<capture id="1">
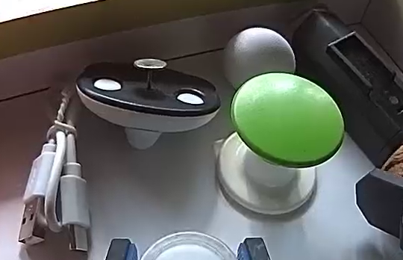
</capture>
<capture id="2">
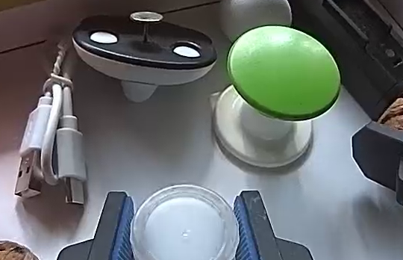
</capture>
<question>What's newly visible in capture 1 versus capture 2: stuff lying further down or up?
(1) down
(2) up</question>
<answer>(2) up</answer>
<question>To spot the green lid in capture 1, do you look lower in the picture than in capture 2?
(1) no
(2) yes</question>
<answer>(2) yes</answer>
